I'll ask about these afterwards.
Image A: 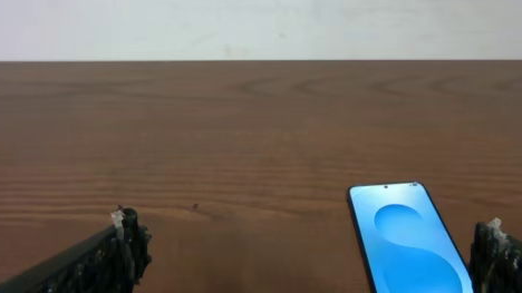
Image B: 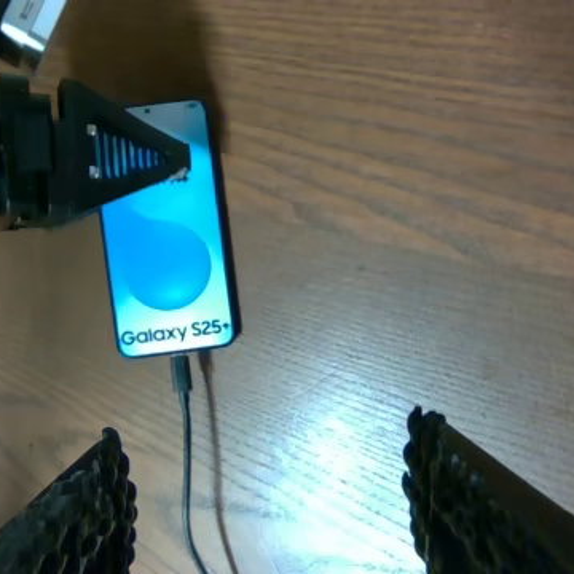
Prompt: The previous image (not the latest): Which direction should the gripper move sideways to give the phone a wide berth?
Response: left

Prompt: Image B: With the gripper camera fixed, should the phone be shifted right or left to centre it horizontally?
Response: right

